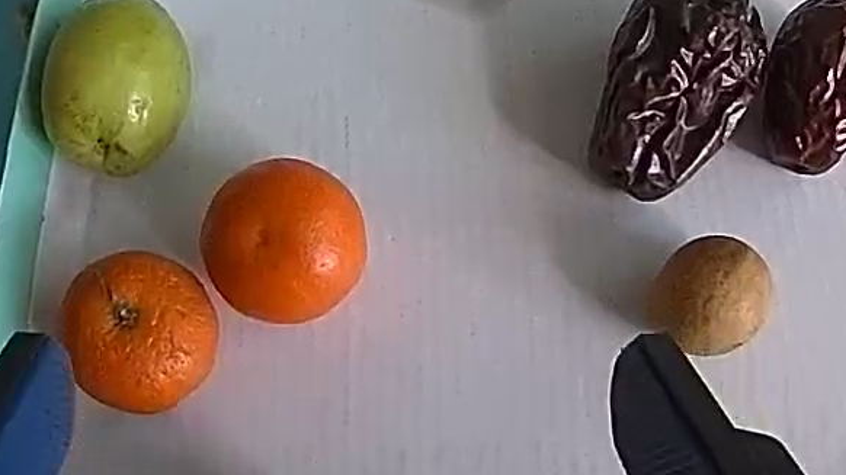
Numbering them 1 and 2 from the right in this photo, which gets number 1, the small round tan fruit at pixel [715, 292] or the orange at pixel [279, 227]? the small round tan fruit
Looking from the camera, on which side of the small round tan fruit at pixel [715, 292] would you find the orange at pixel [279, 227], right or left? left
